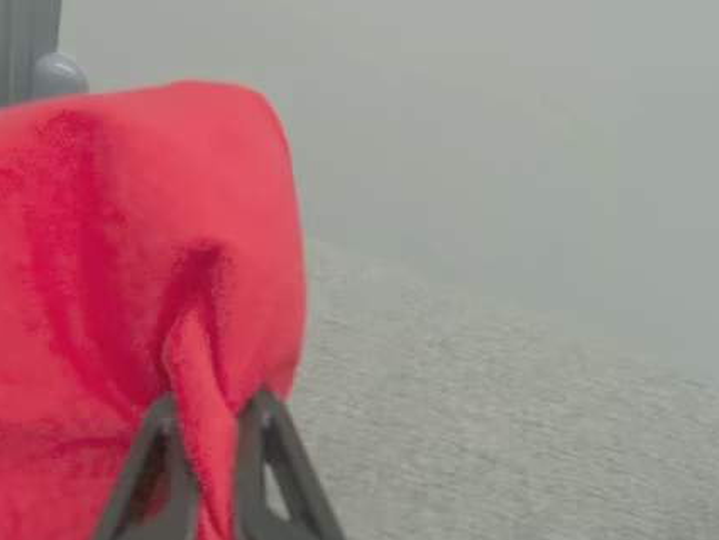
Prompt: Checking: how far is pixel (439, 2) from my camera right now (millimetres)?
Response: About 531 mm.

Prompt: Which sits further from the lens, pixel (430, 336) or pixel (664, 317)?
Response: Pixel (664, 317).

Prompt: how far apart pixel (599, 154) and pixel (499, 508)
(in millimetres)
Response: About 391 mm.

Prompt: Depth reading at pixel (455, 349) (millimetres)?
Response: About 282 mm.

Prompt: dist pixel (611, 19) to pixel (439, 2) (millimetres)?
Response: About 97 mm.

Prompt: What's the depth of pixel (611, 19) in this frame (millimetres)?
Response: About 530 mm.

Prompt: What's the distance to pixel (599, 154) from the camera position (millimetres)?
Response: About 582 mm.

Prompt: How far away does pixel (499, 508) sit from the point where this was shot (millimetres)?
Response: About 233 mm.

